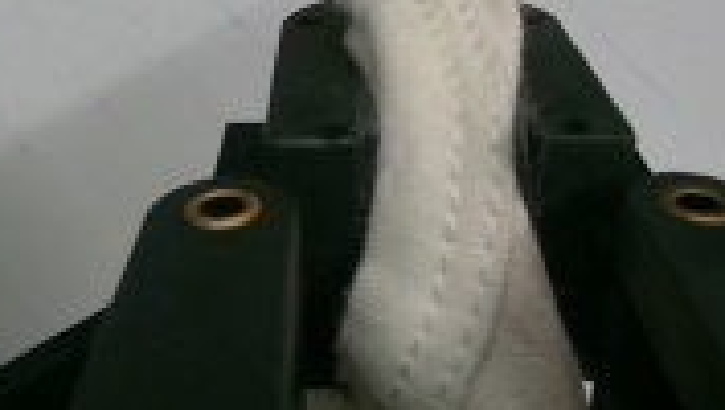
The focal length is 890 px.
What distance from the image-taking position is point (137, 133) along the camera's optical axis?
306mm

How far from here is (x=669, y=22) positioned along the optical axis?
375 mm

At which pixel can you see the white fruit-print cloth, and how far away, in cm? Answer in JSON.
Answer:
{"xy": [428, 235], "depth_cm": 8.9}

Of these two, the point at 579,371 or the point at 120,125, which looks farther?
the point at 120,125

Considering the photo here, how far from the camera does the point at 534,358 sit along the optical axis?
8.8cm

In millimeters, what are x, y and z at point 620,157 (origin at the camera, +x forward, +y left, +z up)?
(89, -26, 5)

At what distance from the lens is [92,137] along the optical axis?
302 mm

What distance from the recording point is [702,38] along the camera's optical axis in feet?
1.23

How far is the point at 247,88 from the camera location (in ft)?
1.05

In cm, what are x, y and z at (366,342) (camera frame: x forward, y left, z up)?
(8.6, 0.0, -1.3)

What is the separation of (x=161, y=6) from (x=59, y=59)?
4.3cm

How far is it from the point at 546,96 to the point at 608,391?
0.102ft

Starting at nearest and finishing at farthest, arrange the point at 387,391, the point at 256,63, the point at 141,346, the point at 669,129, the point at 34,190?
the point at 141,346 → the point at 387,391 → the point at 34,190 → the point at 256,63 → the point at 669,129

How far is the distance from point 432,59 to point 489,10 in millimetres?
12

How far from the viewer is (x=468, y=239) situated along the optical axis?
8.9 cm

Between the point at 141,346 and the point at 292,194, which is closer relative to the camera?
the point at 141,346

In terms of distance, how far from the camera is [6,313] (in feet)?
0.90
